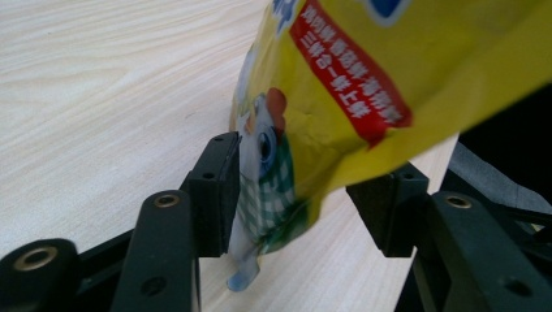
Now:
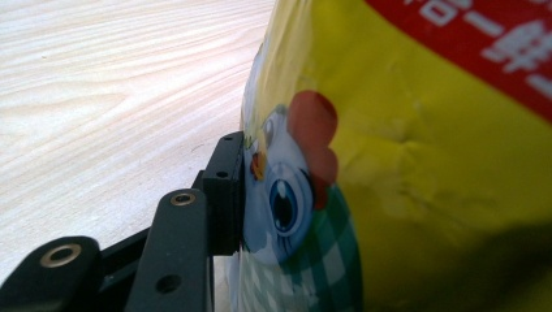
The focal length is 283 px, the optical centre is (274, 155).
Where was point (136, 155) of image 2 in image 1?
[141, 120]
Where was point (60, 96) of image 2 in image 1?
[71, 70]
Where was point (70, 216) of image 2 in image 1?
[96, 166]
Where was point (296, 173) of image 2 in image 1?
[269, 129]
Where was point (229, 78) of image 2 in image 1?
[214, 55]
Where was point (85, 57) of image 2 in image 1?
[84, 33]
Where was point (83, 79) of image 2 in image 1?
[86, 54]
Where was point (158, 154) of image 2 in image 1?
[159, 120]
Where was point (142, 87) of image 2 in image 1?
[138, 62]
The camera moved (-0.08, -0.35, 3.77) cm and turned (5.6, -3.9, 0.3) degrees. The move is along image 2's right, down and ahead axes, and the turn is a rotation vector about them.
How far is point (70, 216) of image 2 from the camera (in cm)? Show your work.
Same point in image 1: (96, 166)
Lens distortion: small
Without the rotation = (96, 166) rotated by (-5.6, 3.9, -0.3) degrees = (121, 194)
Disparity in x = 121 - 70 = 51 px
Pixels from centre = 121 - 274 = -153 px
Depth = (focal length * move right - pixels from centre * move ahead) / disparity = (283 * (-0.08) - (-153) * 3.77) / 51 = (-22.64 - (-576.81)) / 51 = 554.17 / 51 = 10.9 cm
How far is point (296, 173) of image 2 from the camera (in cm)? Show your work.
Same point in image 1: (269, 129)
Lens distortion: small
Without the rotation = (269, 129) rotated by (-5.6, 3.9, -0.3) degrees = (288, 157)
Disparity in y = 157 - 173 = -16 px
Pixels from centre = 157 - 155 = 2 px
Depth = (focal length * move down - pixels from centre * move ahead) / disparity = (283 * (-0.35) - 2 * 3.77) / (-16) = (-99.05 - 7.54) / (-16) = -106.59 / (-16) = 6.7 cm
